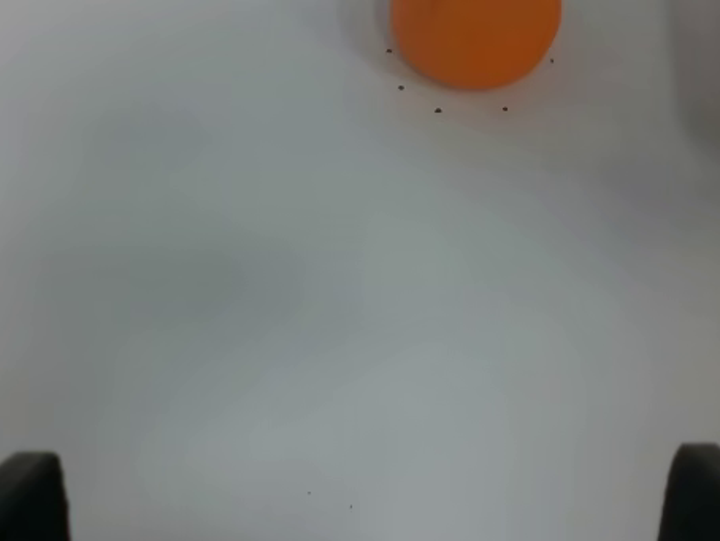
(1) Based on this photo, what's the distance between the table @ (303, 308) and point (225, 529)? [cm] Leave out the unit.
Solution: 9.7
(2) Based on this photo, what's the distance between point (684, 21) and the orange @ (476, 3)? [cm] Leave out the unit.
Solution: 15.5
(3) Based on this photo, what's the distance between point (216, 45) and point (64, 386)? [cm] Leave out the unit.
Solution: 20.8
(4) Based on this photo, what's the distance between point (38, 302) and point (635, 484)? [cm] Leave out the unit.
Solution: 24.9
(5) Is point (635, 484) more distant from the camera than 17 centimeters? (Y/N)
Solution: Y
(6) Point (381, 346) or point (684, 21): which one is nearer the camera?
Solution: point (381, 346)
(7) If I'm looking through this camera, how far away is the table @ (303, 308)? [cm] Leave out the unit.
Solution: 40.2
